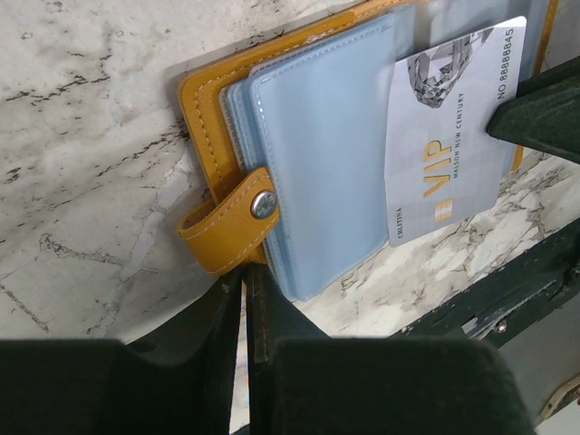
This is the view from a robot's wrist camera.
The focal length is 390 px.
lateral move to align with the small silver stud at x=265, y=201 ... right: 0.3 inches
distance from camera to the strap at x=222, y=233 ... 4.6 inches
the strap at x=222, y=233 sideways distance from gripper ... left: 0.2 inches
